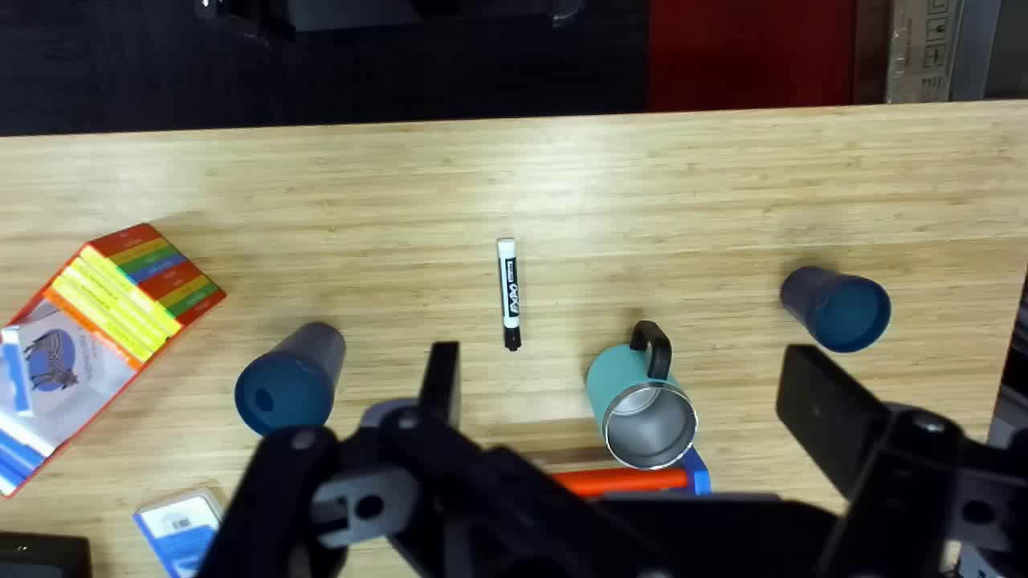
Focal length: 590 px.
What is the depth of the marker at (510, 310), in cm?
66.4
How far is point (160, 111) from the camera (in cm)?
136.2
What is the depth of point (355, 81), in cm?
135.7
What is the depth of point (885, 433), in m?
0.114
